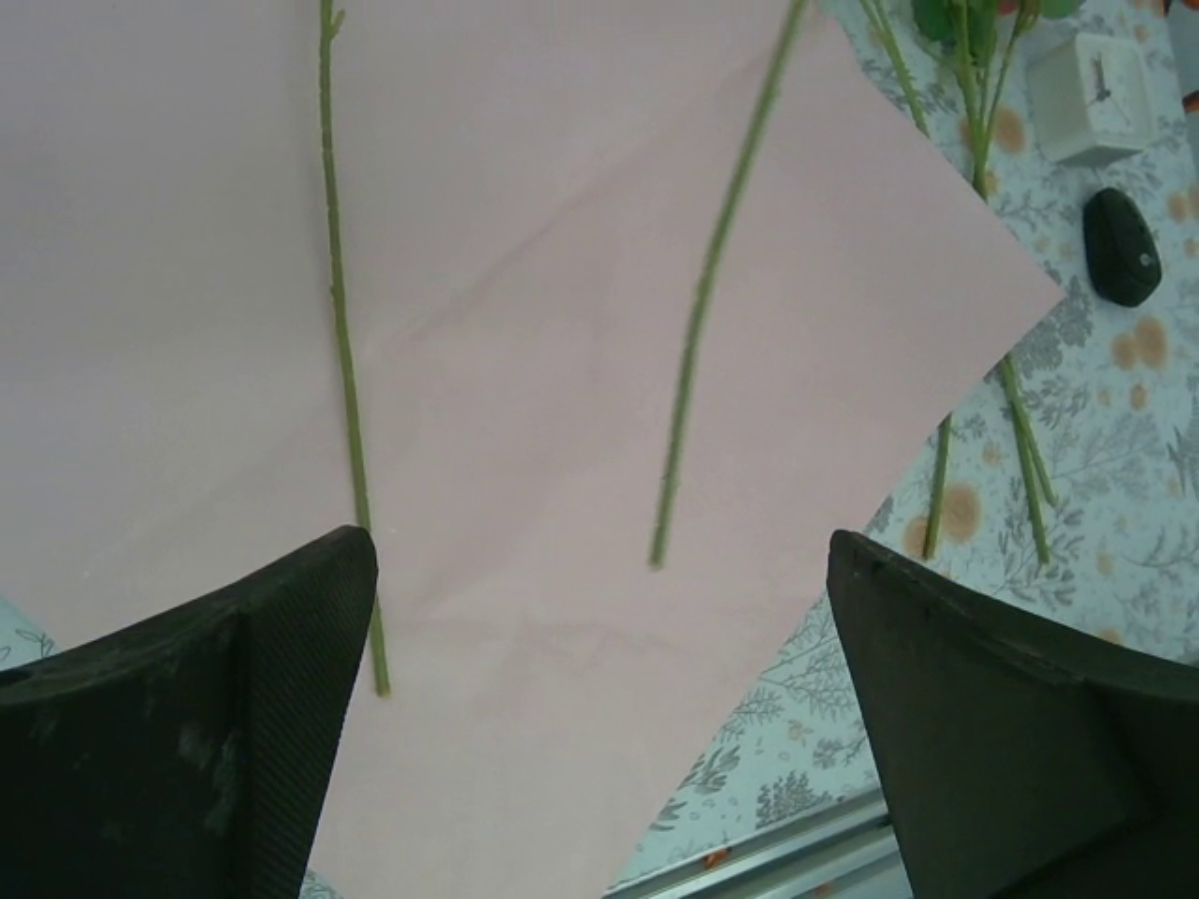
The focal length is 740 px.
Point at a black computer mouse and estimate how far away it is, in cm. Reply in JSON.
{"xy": [1121, 253], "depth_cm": 56.2}
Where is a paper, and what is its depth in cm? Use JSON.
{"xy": [538, 150], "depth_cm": 38.9}
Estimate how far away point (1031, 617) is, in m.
0.096
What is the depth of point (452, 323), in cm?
36.0
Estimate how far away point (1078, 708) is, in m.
0.069
